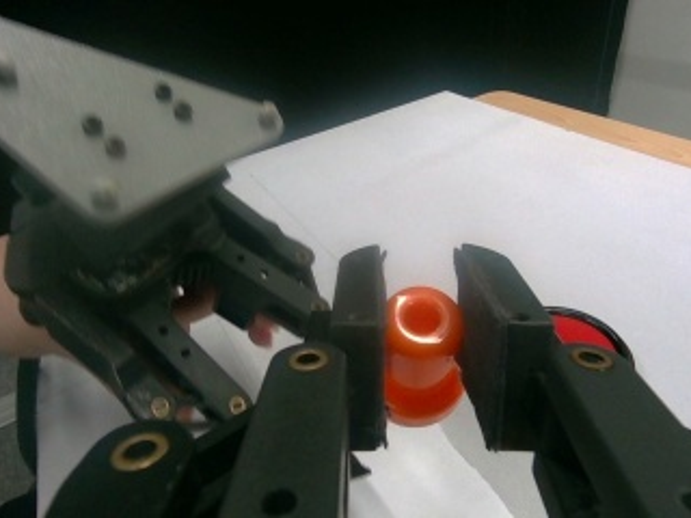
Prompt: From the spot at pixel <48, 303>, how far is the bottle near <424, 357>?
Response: about 11.5 centimetres

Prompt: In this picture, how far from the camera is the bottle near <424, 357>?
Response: about 9.0 centimetres

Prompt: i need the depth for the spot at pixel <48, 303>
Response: about 14.3 centimetres

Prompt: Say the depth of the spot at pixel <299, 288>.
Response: about 17.7 centimetres

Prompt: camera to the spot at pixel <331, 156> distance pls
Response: about 49.3 centimetres

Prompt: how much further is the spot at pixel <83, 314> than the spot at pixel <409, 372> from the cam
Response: about 5.1 centimetres

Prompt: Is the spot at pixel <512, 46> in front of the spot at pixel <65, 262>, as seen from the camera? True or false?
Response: false

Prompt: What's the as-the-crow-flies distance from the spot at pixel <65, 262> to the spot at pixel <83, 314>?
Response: about 1.7 centimetres

